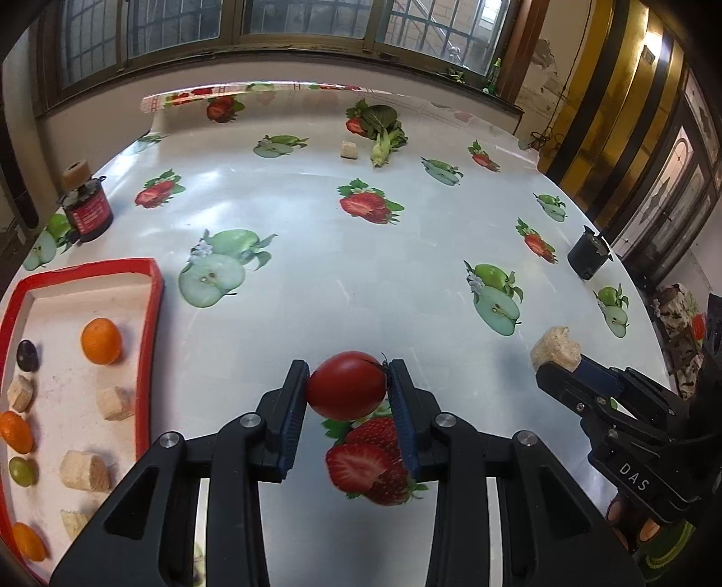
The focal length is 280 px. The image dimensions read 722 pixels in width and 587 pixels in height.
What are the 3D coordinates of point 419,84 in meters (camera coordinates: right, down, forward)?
(0.314, -0.917, 0.919)

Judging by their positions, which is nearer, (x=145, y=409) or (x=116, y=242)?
(x=145, y=409)

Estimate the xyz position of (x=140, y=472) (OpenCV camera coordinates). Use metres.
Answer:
(-0.055, 0.047, 0.047)

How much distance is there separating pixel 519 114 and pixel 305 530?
61.92 inches

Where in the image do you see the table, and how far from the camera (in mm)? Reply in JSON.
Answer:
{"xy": [361, 280], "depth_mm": 237}

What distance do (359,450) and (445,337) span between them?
113 millimetres

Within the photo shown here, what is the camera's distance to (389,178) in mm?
356

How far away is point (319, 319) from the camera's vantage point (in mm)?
208

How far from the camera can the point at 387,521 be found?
128mm

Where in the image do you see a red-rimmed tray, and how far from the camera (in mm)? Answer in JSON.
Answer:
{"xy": [151, 307], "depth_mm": 159}

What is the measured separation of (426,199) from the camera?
338 mm

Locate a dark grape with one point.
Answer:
[27, 356]

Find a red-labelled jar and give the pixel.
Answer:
(86, 212)

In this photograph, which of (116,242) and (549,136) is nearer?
(116,242)

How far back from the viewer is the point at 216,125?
39.6 centimetres

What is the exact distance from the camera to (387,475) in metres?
0.148

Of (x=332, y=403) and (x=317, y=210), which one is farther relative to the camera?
(x=317, y=210)

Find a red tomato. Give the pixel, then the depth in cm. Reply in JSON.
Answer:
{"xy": [346, 386], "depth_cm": 10.4}

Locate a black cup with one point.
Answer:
(587, 258)

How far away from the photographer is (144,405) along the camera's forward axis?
12.8cm

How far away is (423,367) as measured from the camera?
19.8cm

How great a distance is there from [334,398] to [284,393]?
0.021 meters

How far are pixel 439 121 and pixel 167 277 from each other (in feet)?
1.779
